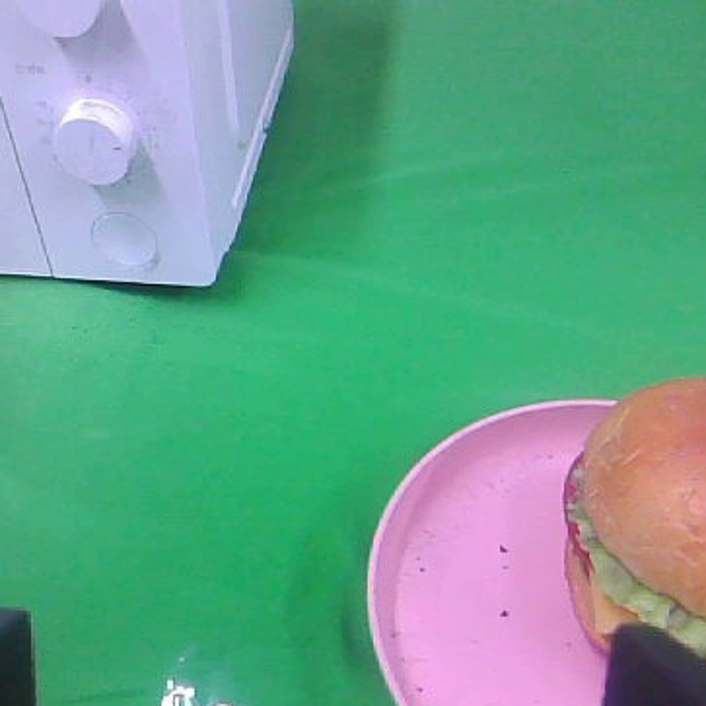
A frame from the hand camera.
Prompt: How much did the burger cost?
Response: Can't tell from the photo.

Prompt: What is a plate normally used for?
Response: It is normally used for holding and serving food.

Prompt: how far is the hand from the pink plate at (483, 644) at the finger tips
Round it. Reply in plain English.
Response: It's 31 cm.

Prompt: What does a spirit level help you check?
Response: It helps you check whether a surface is perfectly horizontal or vertical.

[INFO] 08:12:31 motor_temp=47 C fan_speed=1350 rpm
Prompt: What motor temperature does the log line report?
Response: The log line reports a motor temperature of 47 C.

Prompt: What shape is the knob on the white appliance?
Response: Round.

